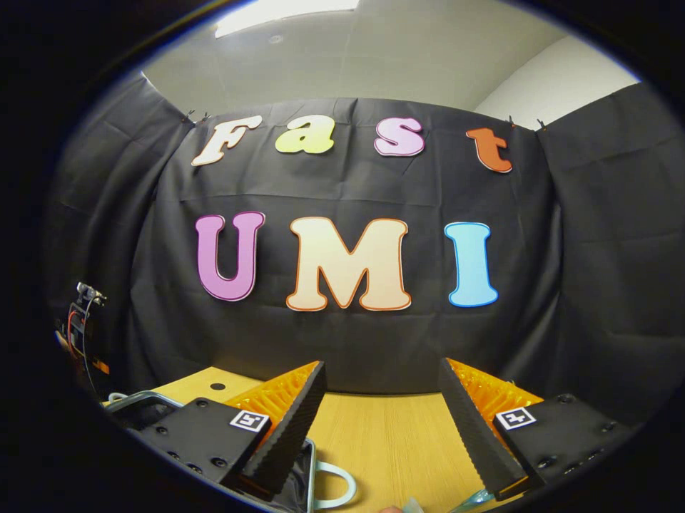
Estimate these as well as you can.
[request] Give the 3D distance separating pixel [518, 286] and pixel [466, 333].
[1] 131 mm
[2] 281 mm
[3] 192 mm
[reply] [2] 281 mm
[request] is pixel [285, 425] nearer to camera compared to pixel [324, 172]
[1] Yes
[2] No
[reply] [1] Yes
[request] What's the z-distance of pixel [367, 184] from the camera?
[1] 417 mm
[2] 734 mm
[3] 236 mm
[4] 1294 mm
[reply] [2] 734 mm
